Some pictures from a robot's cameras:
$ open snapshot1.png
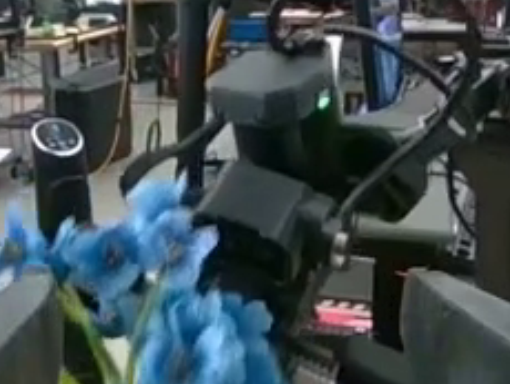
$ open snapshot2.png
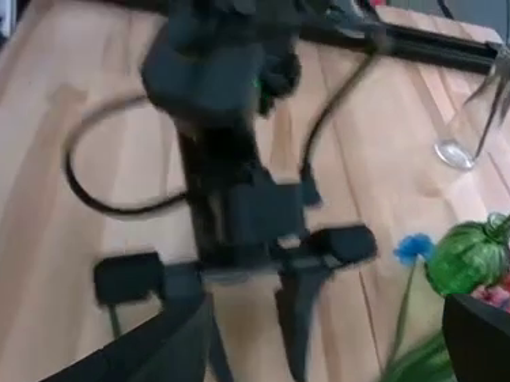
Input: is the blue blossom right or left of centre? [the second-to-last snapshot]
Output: left
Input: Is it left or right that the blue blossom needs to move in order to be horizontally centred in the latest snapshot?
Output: left
